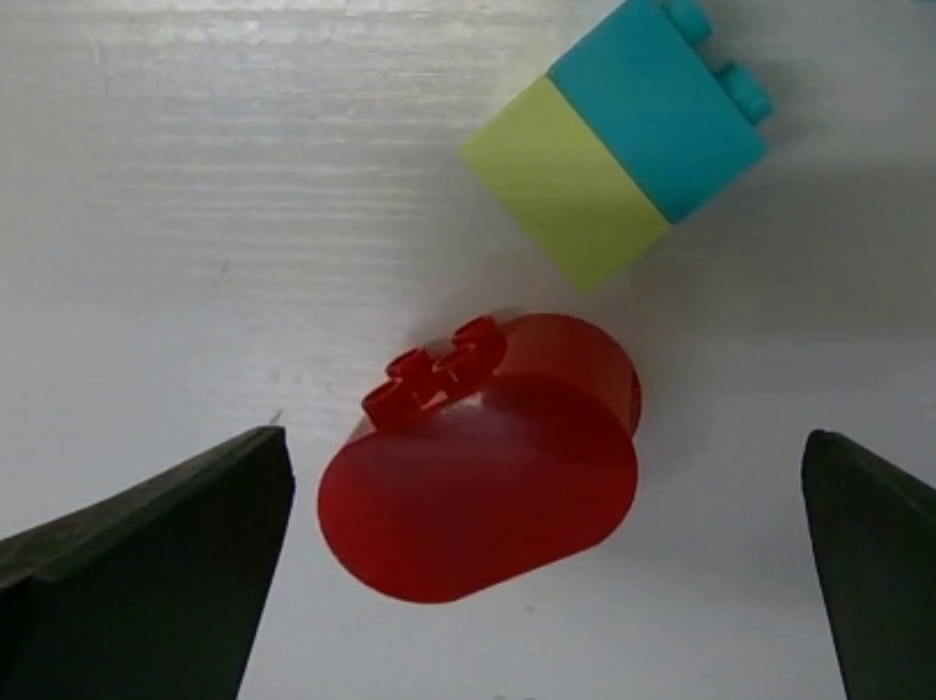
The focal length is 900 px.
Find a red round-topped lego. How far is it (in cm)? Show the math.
Location: (490, 465)
Endpoints: (440, 353), (526, 571)
Size in pixels = √((526 − 440)² + (571 − 353)²) = 234 px
Real size ≈ 4.4 cm
Depth = focal length × real size / size in pixels = 900 × 4.4 / 234 = 16.9 cm
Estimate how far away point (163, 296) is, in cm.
19.1
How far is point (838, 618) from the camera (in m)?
0.129
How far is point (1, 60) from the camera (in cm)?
17.6
